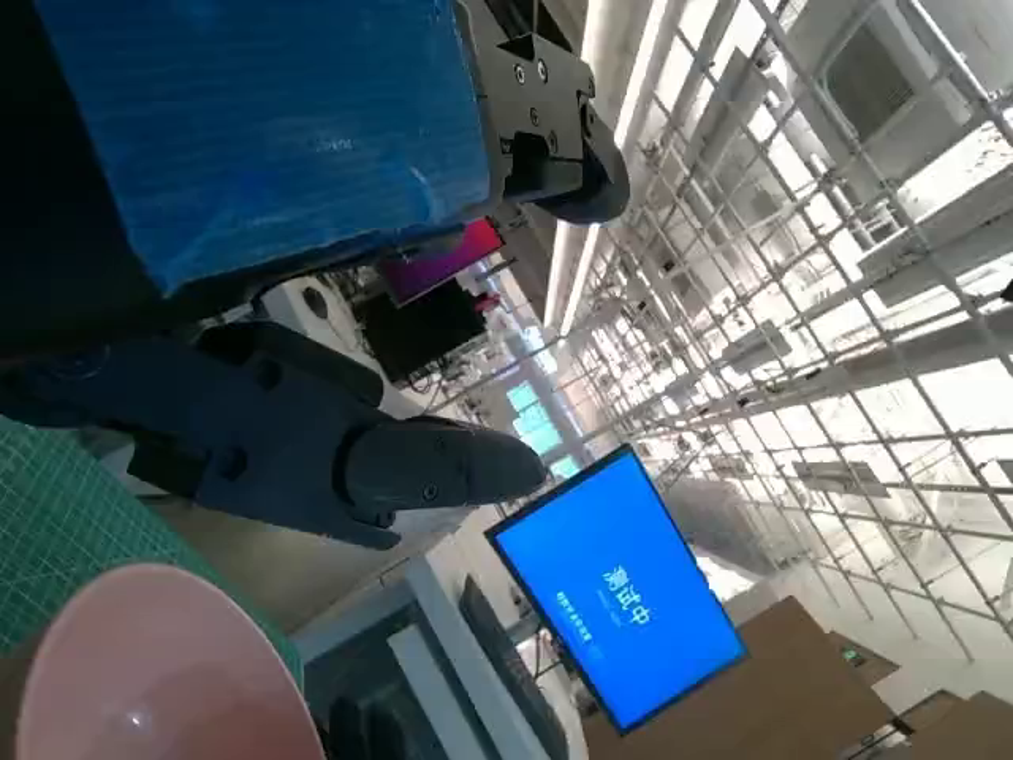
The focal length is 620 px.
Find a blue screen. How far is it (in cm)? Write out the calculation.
Position in the image: (616, 585)
Edges: (555, 487), (689, 689)
Apparent size = √((689 - 555)² + (689 - 487)²) = 242 px
Physical size ≈ 48.7 cm
Distance from the camera = focal length × physical size / apparent size = 620 × 48.7 / 242 = 124.8 cm
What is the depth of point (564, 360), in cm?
580.6
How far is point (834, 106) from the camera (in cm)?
271.7
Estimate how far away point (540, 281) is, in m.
5.449
